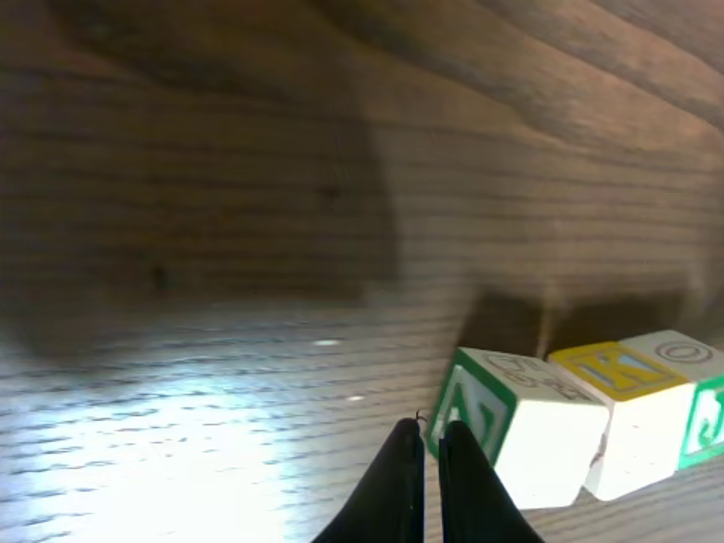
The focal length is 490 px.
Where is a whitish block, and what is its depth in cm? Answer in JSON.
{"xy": [534, 420], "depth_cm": 11.0}
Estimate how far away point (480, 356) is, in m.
0.130
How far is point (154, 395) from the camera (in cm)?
10.2
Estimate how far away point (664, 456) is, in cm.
13.7
